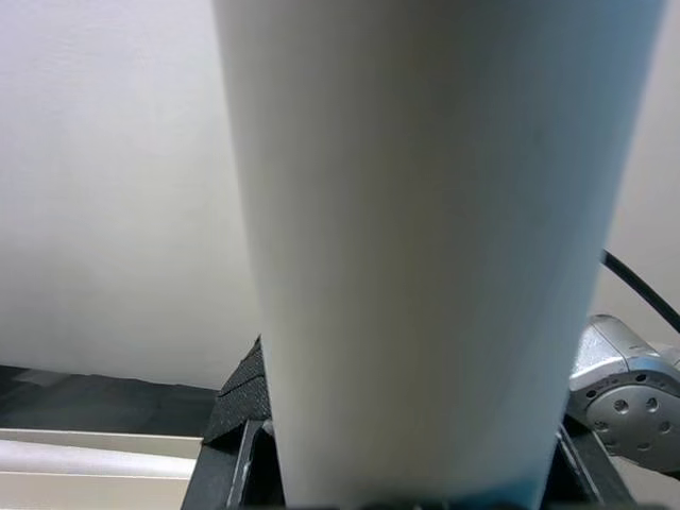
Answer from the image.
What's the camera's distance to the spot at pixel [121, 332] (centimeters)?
53.1 centimetres

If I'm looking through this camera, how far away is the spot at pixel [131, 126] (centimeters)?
48.2 centimetres

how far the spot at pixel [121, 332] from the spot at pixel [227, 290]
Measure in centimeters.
14.4 centimetres

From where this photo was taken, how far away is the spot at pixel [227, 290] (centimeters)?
52.4 centimetres

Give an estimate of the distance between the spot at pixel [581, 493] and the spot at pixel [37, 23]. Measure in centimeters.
59.7 centimetres

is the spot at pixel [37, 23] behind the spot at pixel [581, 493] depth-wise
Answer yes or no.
Yes

